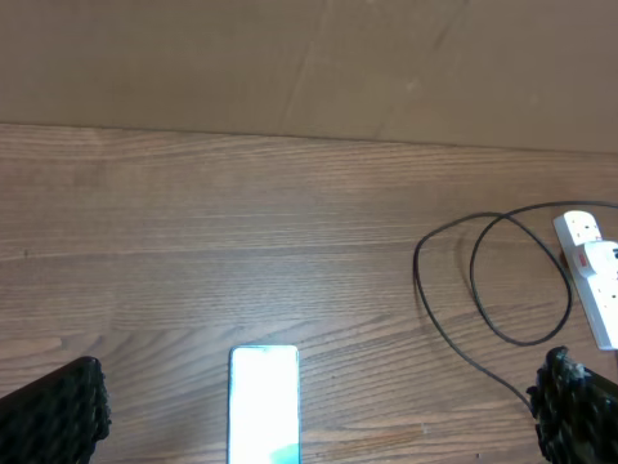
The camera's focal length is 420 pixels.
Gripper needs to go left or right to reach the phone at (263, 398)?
Left

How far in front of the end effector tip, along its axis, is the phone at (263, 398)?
Approx. 25.4 centimetres

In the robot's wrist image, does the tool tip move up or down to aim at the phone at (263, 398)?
Down

